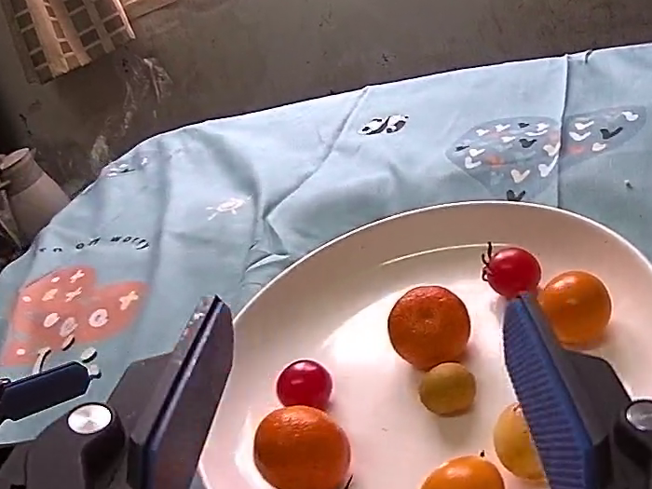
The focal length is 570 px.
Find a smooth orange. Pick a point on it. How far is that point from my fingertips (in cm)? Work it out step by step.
Where the fingertips would meet: at (377, 318), depth ≈ 12.9 cm
Smooth orange: at (428, 324), depth ≈ 29.3 cm
Forward = object depth - fingertip depth = 29.3 - 12.9 = 16.4 cm
Right of the fingertips ≈ 2.9 cm
Down from the fingertips ≈ 5.0 cm
Total distance = √(forward² + right² + down²) = √(16.4² + 2.9² + 5.0²) = 17.4 cm
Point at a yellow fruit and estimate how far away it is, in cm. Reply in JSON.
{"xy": [450, 387], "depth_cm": 26.6}
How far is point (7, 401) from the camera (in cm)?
21.6
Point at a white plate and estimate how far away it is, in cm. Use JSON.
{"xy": [325, 307], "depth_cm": 36.3}
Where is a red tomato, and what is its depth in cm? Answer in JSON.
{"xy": [305, 383], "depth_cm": 29.0}
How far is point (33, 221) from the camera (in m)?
0.999
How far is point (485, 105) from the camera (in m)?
0.550
